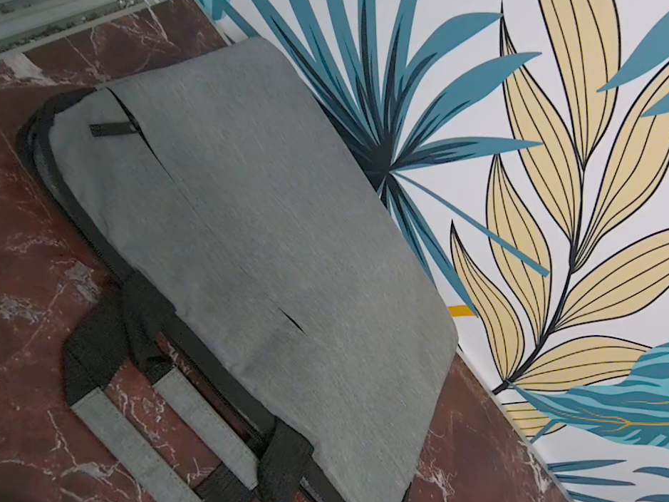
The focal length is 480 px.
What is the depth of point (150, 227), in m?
0.342
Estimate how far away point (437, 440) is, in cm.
55.5
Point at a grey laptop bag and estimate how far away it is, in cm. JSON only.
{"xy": [195, 165], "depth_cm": 38.4}
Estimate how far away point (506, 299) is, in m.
0.620
